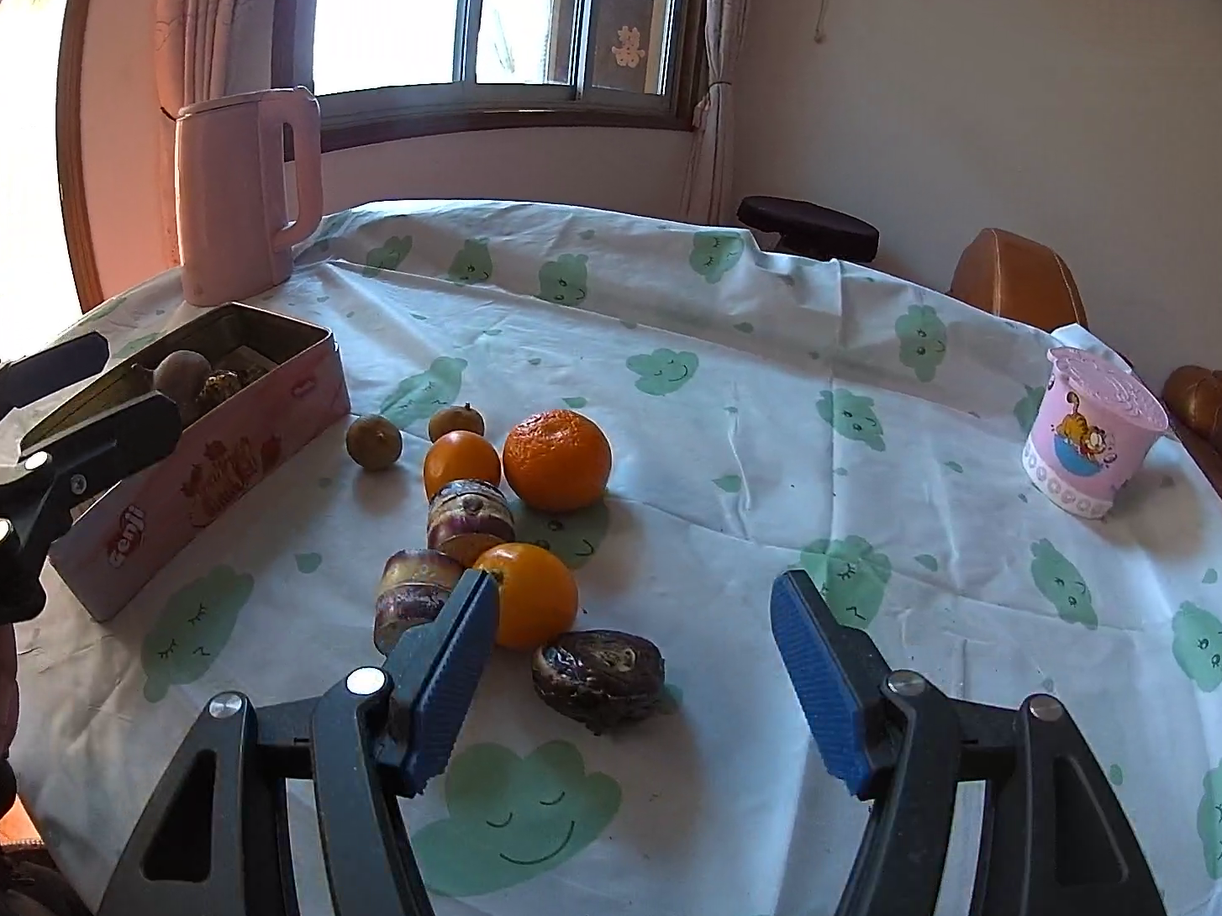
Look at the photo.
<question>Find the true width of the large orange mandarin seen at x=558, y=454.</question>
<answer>44 millimetres</answer>
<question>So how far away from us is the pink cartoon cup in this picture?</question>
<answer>236 millimetres</answer>
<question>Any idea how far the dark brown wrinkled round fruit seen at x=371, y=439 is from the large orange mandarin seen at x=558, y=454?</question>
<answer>92 millimetres</answer>
